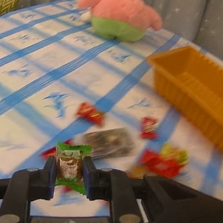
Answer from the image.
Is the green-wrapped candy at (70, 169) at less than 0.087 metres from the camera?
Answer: no
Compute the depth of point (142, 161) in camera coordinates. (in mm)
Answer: 290 millimetres
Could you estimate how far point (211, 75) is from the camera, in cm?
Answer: 49.3 centimetres
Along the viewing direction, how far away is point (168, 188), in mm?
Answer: 89 millimetres
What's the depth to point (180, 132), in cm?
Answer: 37.6 centimetres
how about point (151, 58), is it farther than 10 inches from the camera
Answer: yes
